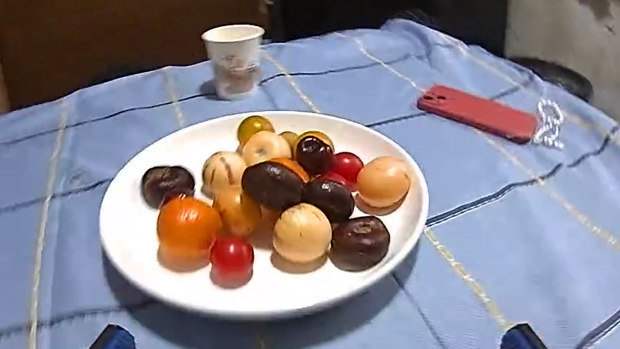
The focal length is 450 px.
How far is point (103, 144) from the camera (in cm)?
47.5
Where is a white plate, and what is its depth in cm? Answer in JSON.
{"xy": [124, 207], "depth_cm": 34.3}
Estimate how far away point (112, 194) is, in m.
0.342
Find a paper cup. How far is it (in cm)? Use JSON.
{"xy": [233, 47], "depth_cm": 50.7}
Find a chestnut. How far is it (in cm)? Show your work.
Location: (361, 240)
Edges: (331, 243), (389, 243)
Size in pixels = 389 - 331 = 58 px
Actual size ≈ 4.0 cm
Depth = focal length × actual size / size in pixels = 450 × 4.0 / 58 = 31.0 cm
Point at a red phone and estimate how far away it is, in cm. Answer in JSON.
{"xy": [450, 102], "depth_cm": 53.7}
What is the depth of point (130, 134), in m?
0.493
